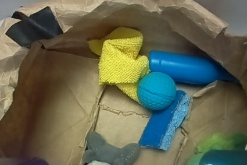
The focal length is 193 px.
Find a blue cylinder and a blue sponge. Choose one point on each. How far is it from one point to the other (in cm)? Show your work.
Blue cylinder: pixel (187, 68), depth ≈ 21.2 cm
Blue sponge: pixel (165, 126), depth ≈ 20.2 cm
Offset in the image plane ≈ 6.9 cm
Depth offset = 21.2 - 20.2 = 1.0 cm
Distance = √(offset in the image plane² + depth offset²) = √(6.9² + 1.0²) = 7.0 cm
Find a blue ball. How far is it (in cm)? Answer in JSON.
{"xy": [156, 90], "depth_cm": 18.6}
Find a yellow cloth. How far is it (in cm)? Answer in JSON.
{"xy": [121, 61], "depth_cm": 18.5}
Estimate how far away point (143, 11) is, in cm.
17.5
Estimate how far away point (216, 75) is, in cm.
21.1
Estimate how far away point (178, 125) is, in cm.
20.8
